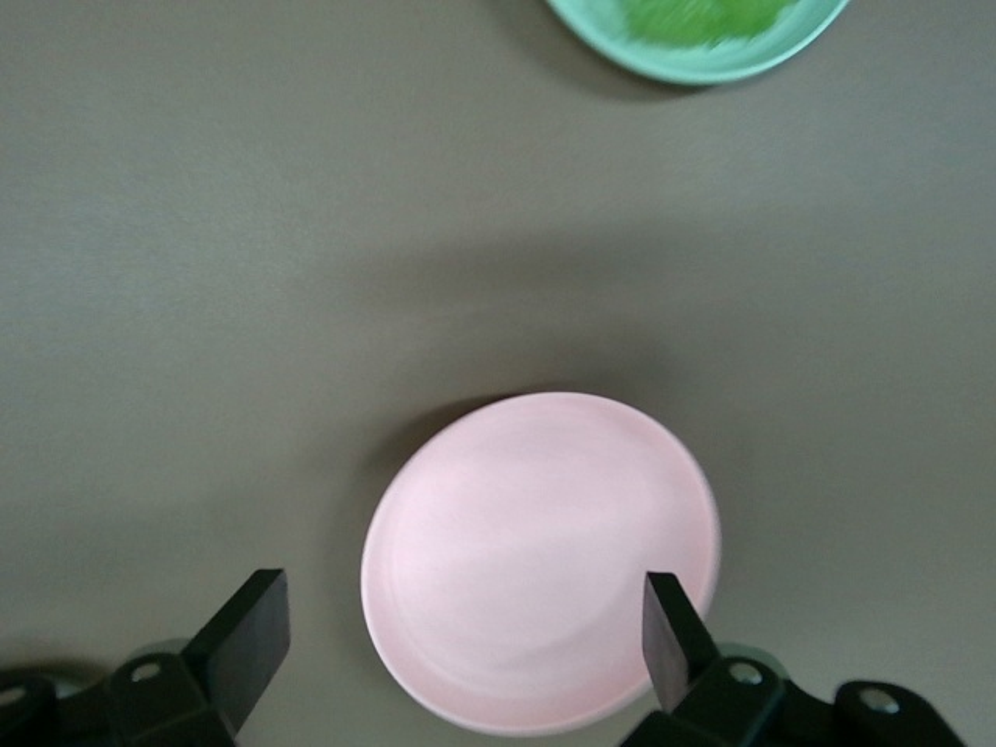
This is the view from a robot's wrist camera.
In this camera frame, the fingers aim at the pale blue plate near x=651, y=63 once they move up.
The distance separating the pale pink plate near x=517, y=536 from the fingertips is 7.1 in.
The arm's lateral step to align the jaws with the pale blue plate near x=651, y=63 is 3.3 in right.
